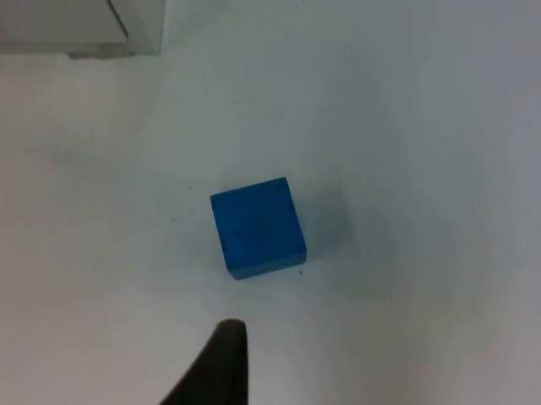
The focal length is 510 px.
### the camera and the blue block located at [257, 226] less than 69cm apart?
Yep.

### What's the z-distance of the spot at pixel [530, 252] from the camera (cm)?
The depth is 34.2cm.

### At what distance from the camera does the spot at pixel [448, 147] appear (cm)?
Roughly 36.4cm.

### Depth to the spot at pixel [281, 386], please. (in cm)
33.0cm.

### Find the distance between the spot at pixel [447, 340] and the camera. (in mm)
Depth: 331mm.

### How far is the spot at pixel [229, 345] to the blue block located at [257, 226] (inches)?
Estimated: 8.1in.

